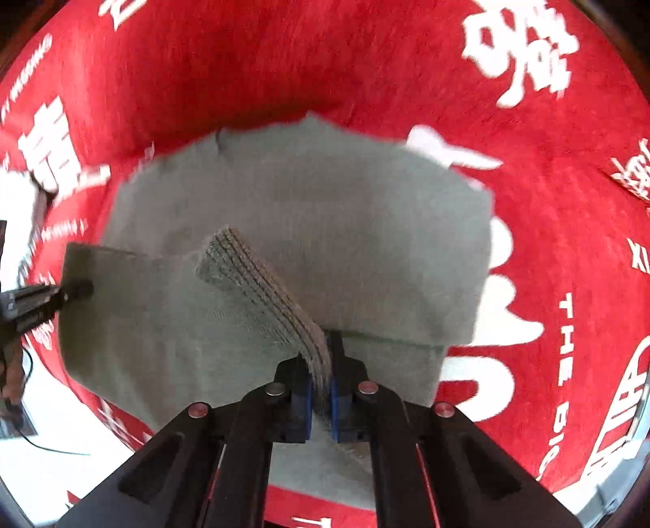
Operator: How far is the spot at (181, 352) from me, looking through this camera? Reply in plain English.
Robot: Its depth is about 185mm.
Operator: What's the depth of the spot at (335, 184) in this frame? Reply in plain English.
Robot: The depth is 206mm.
Operator: Please determine whether the spot at (477, 405) is closer to the camera than the spot at (495, 209). Return a boolean.
Robot: true
Operator: the spot at (145, 232) or the spot at (379, 225) nearer to camera
Reply in plain English.
Robot: Pretty sure it's the spot at (379, 225).
Operator: Tell me the distance between the camera and the spot at (158, 132). Reply in plain English.
Robot: Maybe 250mm.
Operator: The spot at (335, 184) to the spot at (158, 132), how far? Reply in plain English.
Robot: Around 268mm, point to point.
